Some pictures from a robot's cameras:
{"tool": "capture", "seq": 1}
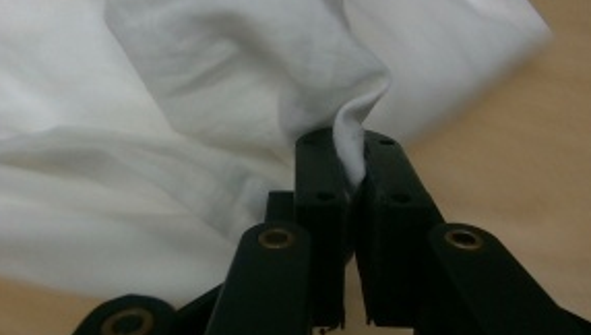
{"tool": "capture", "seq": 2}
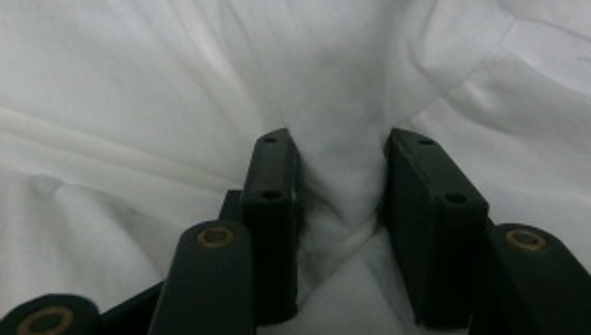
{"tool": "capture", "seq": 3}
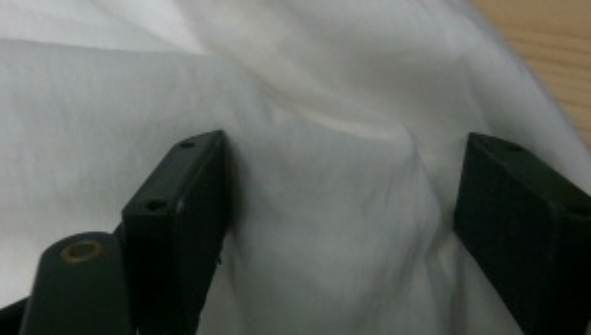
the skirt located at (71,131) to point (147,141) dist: 0.8in
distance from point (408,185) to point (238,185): 1.5in
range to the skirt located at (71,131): 4.3in
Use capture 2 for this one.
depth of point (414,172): 3.4in
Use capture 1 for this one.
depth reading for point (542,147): 7.1in
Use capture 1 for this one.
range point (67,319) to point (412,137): 5.3in
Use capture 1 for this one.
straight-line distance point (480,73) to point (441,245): 5.6in
